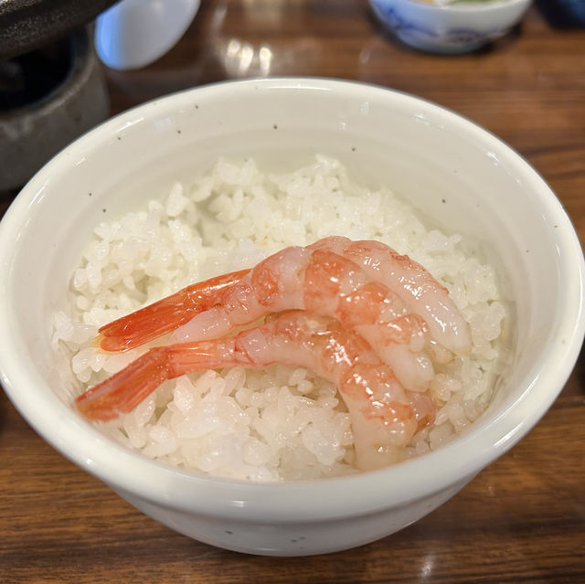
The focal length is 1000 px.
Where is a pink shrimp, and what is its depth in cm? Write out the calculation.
Location: (295, 349)
Edge pixels: (84, 393), (432, 401)
Apparent size = √((432 - 84)² + (401 - 393)²) = 348 px
Actual size ≈ 6.1 cm
Depth = focal length × actual size / apparent size = 1000 × 6.1 / 348 = 17.5 cm
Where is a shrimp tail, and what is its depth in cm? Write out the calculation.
Location: (154, 376)
Edge pixels: (77, 408), (234, 340)
Apparent size = √((234 - 77)² + (408 - 340)²) = 171 px
Actual size ≈ 3.0 cm
Depth = focal length × actual size / apparent size = 1000 × 3.0 / 171 = 17.5 cm
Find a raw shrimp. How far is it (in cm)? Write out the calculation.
Location: (359, 252)
Edge pixels: (101, 329), (444, 288)
Apparent size = √((444 - 101)² + (329 - 288)²) = 345 px
Actual size ≈ 6.4 cm
Depth = focal length × actual size / apparent size = 1000 × 6.4 / 345 = 18.6 cm
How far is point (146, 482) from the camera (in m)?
0.153
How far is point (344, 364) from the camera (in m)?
0.174
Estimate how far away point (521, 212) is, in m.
0.194
